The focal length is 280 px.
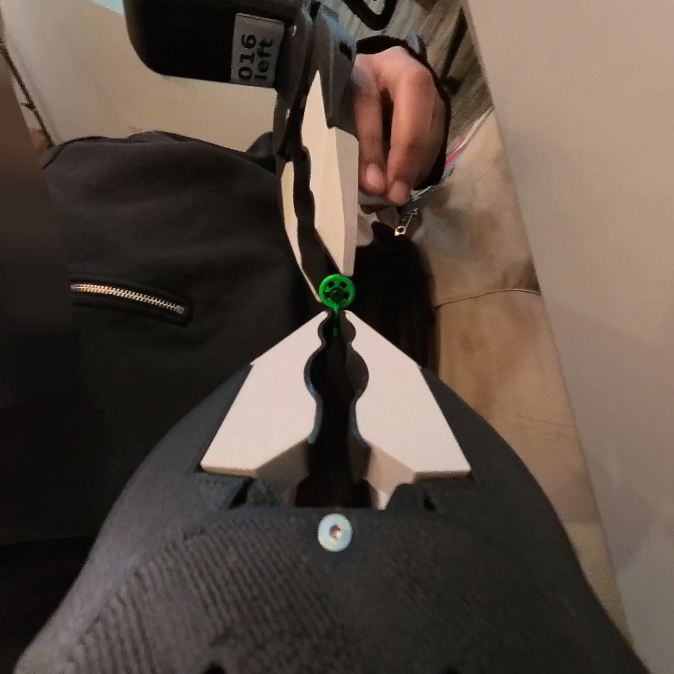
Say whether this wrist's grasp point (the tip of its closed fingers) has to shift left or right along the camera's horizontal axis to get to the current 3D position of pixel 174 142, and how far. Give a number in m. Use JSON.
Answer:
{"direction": "left", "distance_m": 0.154}

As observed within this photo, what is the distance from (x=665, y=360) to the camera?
3.87 inches

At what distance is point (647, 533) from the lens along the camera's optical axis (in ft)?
0.317

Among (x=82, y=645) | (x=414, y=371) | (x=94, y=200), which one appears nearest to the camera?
(x=82, y=645)

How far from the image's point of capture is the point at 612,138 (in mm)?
120

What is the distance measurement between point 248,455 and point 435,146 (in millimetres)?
212

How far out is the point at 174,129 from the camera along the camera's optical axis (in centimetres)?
312.4

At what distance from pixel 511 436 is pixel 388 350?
0.116 metres

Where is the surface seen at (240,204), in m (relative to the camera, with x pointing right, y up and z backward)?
(-0.090, 0.124, -0.264)

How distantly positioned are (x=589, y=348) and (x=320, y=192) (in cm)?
13.6

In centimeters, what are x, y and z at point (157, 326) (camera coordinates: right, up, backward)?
(-13.0, 0.8, -20.5)

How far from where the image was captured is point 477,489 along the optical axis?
0.060m

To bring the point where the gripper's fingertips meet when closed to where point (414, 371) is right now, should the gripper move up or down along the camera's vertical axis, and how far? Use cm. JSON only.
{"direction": "down", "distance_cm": 2.6}

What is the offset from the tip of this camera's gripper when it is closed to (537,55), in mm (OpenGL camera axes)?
(111, 141, -4)

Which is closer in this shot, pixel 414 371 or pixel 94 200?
pixel 414 371

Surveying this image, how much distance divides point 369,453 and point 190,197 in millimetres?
280

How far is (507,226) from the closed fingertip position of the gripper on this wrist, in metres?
0.140

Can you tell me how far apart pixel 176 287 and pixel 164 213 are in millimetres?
76

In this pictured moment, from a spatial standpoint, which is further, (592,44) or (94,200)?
(94,200)

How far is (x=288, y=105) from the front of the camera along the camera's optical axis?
0.169 metres

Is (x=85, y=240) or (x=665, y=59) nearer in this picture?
(x=665, y=59)

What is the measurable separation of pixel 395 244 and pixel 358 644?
256 millimetres

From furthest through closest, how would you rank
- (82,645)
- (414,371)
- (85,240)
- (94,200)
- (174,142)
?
(174,142) → (94,200) → (85,240) → (414,371) → (82,645)

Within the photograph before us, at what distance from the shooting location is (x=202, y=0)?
140 millimetres

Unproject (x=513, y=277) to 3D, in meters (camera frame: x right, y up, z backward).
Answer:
(0.115, 0.039, -0.185)

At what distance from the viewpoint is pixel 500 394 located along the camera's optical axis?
17.4 centimetres

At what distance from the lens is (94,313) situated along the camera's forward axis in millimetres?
198
